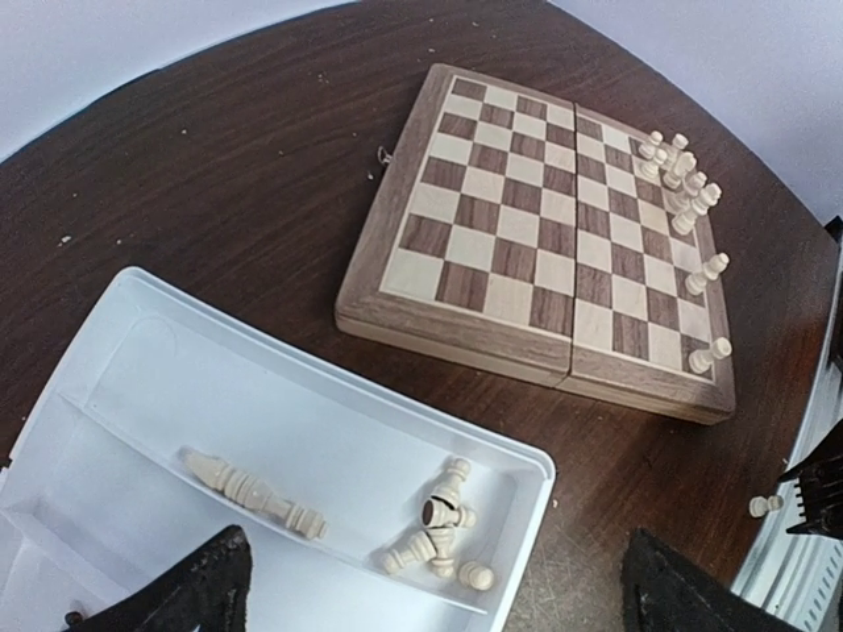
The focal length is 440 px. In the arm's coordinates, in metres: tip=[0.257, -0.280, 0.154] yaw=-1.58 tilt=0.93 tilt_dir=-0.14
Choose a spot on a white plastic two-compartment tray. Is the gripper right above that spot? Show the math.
White plastic two-compartment tray: at (160, 375)
Spot straight below the gripper: (395, 552)
Gap right in the image ≈ -0.146 m
Gap up in the image ≈ 0.086 m
Image right, in the arm's axes = (cos(yaw), sin(yaw)) = (cos(-1.58), sin(-1.58)) = (-0.009, -1.000)
Image up, in the arm's axes = (-sin(yaw), cos(yaw)) = (1.000, -0.009)
Move = gap right × image right + gap up × image up = -0.146 × (-0.009, -1.000) + 0.086 × (1.000, -0.009) = (0.087, 0.145) m
New position = tip + move = (0.257, -0.280) + (0.087, 0.145) = (0.344, -0.135) m
Length of the move = √(0.087² + 0.145²) = 0.169 m
Lined up (within 0.02 m)? 0.169 ≥ 0.02, so no
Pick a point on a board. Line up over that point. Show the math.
Board: at (522, 256)
Spot straight below the gripper: (395, 552)
Gap right in the image ≈ 0.075 m
Gap up in the image ≈ 0.182 m
Image right, in the arm's axes = (cos(yaw), sin(yaw)) = (cos(-1.58), sin(-1.58)) = (-0.009, -1.000)
Image up, in the arm's axes = (-sin(yaw), cos(yaw)) = (1.000, -0.009)
Move = gap right × image right + gap up × image up = 0.075 × (-0.009, -1.000) + 0.182 × (1.000, -0.009) = (0.181, -0.077) m
New position = tip + move = (0.257, -0.280) + (0.181, -0.077) = (0.438, -0.357) m
Length of the move = √(0.181² + (-0.077)²) = 0.197 m
Already lined up (within 0.02 m)? 0.197 ≥ 0.02, so no
